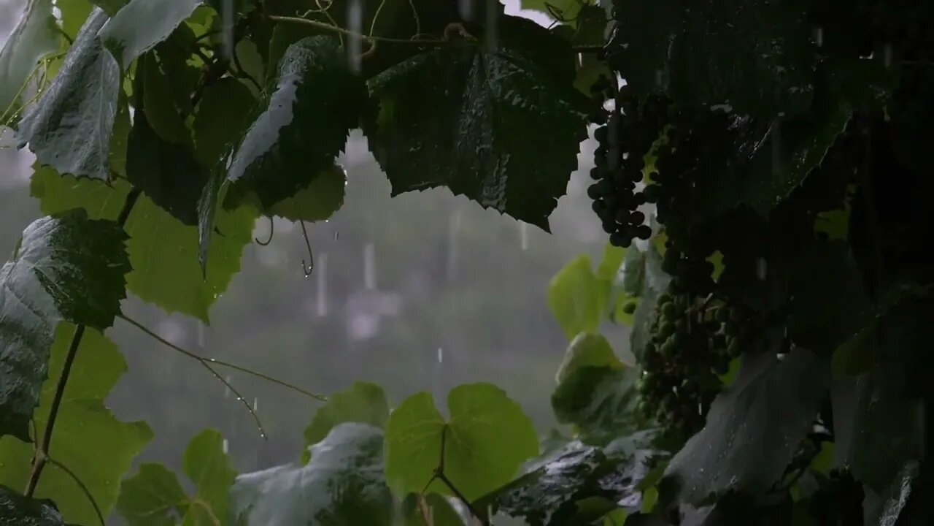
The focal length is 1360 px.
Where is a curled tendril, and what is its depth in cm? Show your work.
Pixel: (310, 255)
Endpoints: (303, 220), (309, 275)
Apparent size = √((309 - 303)² + (275 - 220)²) = 55 px
Actual size ≈ 4.5 cm
Distance from the camera = focal length · actual size / apparent size = 1360 · 4.5 / 55 = 111.3 cm
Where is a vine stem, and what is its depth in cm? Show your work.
Pixel: (63, 376)
Endpoints: (24, 494), (133, 188)
Apparent size = √((133 - 24)² + (494 - 188)²) = 325 px
Actual size ≈ 24.1 cm
Distance from the camera = focal length · actual size / apparent size = 1360 · 24.1 / 325 = 100.8 cm
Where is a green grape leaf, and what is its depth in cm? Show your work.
Pixel: (157, 242)
Endpoints: (33, 177), (230, 278)
Apparent size = √((230 - 33)² + (278 - 177)²) = 221 px
Actual size ≈ 17.7 cm
Distance from the camera = focal length · actual size / apparent size = 1360 · 17.7 / 221 = 108.9 cm
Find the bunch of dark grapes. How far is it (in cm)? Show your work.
Pixel: (624, 165)
Endpoints: (616, 245), (627, 90)
Apparent size = √((627 - 616)² + (245 - 90)²) = 155 px
Actual size ≈ 11.1 cm
Distance from the camera = focal length · actual size / apparent size = 1360 · 11.1 / 155 = 97.4 cm
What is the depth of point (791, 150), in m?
0.862
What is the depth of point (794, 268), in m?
0.999
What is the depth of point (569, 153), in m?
0.852
